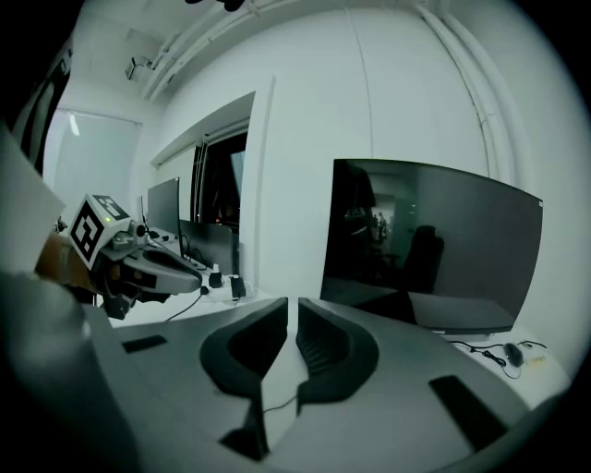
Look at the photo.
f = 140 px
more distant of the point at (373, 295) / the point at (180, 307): the point at (180, 307)
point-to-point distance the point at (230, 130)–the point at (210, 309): 119.1 cm
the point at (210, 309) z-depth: 40.5 cm
